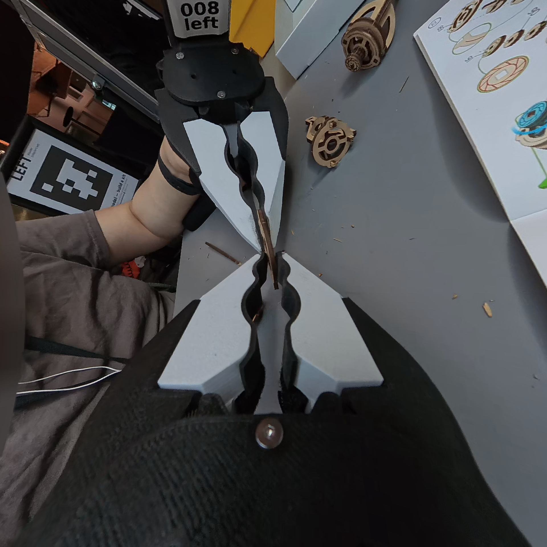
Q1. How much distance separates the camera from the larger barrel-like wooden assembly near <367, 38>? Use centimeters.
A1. 15.6 cm

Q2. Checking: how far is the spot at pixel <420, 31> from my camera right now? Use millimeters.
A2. 146 mm

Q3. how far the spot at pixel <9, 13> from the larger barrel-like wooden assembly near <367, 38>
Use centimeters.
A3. 586.8 cm

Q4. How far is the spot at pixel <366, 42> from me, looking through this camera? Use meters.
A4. 0.160 m

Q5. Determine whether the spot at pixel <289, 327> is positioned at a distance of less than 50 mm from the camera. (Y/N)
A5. N

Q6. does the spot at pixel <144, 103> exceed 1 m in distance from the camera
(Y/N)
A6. N

